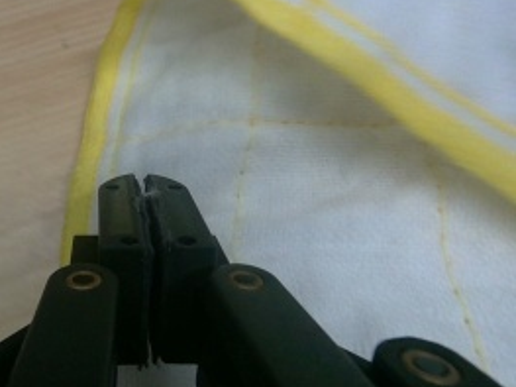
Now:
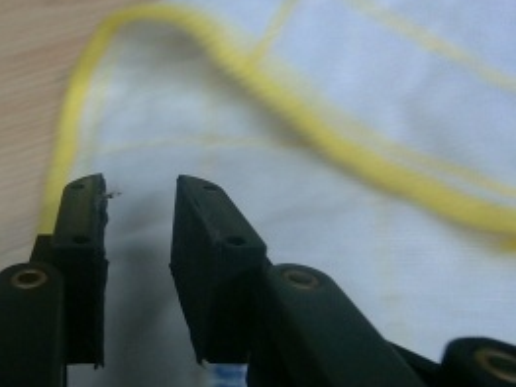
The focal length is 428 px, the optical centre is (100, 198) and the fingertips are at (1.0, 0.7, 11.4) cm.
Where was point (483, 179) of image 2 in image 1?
out of view
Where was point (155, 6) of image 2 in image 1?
out of view
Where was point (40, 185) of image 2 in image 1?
[52, 166]
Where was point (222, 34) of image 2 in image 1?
out of view
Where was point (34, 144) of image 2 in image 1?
[37, 117]
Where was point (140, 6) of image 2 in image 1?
out of view
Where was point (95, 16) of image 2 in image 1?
out of view
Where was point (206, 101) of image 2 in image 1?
[246, 77]
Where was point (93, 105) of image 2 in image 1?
[122, 90]
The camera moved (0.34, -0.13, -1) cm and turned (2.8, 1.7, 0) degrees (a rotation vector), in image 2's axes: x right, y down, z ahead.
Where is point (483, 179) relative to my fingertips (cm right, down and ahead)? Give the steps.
In image 1: out of view, so can't triangulate
Estimated depth ≈ 11.9 cm
Right of the camera ≈ 10.8 cm
Down from the camera ≈ -0.6 cm
From the fingertips = (right, down, depth) - fingertips = (10.8, -0.6, 11.9) - (1.0, 0.7, 11.4) = (9.8, -1.3, 0.5) cm
Would the fingertips close on that exact spot? no
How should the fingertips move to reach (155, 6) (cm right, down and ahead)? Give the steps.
In image 1: out of view, so can't triangulate
Estimated depth ≈ 16.1 cm
Right of the camera = (x - centre x) · depth / focal length = (155 - 100) · 16.1 / 428 = 2.1 cm
Down from the camera = (y - centre y) · depth / focal length = (6 - 198) · 16.1 / 428 = -7.2 cm
From the fingertips = (right, down, depth) - fingertips = (2.1, -7.2, 16.1) - (1.0, 0.7, 11.4) = (1.1, -7.9, 4.7) cm
Would the fingertips close on that exact spot? no
